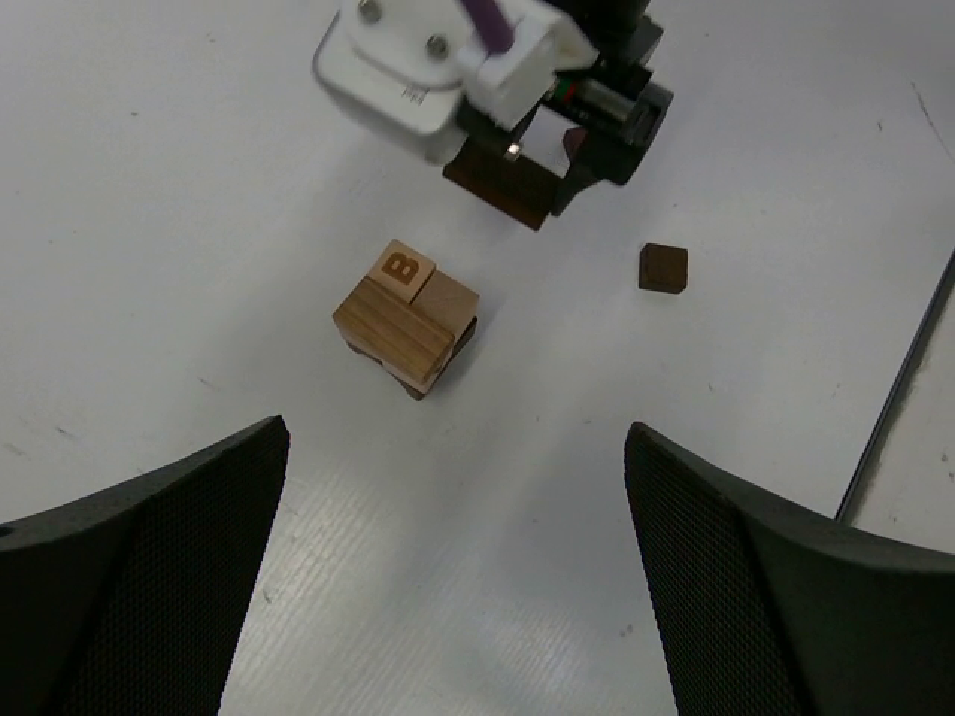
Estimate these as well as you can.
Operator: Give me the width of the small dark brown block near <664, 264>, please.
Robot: Just about 3.3 cm.
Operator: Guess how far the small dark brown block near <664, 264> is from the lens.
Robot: Looks like 39.8 cm.
